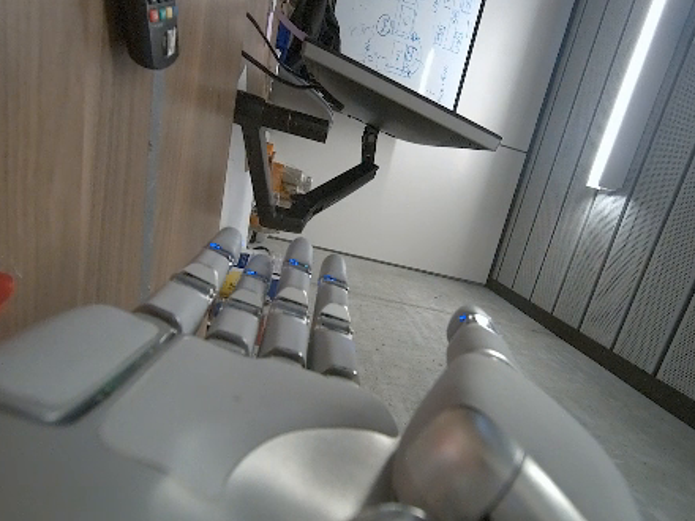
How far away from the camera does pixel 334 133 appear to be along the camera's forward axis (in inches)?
81.34

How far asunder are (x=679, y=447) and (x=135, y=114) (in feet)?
4.978

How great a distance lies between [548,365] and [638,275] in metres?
0.535

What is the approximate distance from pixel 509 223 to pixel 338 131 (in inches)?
50.66

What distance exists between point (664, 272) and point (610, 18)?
1317mm

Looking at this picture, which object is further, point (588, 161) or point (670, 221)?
point (588, 161)

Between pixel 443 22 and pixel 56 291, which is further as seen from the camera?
pixel 443 22

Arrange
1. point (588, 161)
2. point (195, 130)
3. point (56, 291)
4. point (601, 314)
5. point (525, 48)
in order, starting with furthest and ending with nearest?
point (525, 48) > point (588, 161) > point (601, 314) > point (195, 130) > point (56, 291)

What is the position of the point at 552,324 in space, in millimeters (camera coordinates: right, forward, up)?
(1102, 1859, -320)

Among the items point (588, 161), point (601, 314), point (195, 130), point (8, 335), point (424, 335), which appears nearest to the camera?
point (8, 335)

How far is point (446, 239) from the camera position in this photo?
2.412 meters

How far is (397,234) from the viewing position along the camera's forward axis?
93.27 inches

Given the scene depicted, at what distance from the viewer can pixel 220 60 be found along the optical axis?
411 millimetres

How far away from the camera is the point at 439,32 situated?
189.5cm

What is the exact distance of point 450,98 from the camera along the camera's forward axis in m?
1.990

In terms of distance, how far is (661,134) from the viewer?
1483 mm

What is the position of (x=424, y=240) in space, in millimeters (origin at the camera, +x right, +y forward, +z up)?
(528, 2400, 123)

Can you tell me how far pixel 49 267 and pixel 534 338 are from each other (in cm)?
185.9

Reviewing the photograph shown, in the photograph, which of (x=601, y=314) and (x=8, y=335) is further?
(x=601, y=314)

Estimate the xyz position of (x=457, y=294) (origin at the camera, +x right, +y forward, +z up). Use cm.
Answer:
(67.3, 212.5, -19.4)

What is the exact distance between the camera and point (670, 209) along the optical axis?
54.74 inches

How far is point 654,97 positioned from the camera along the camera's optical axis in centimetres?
152.9

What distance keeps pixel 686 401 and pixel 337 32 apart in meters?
1.913
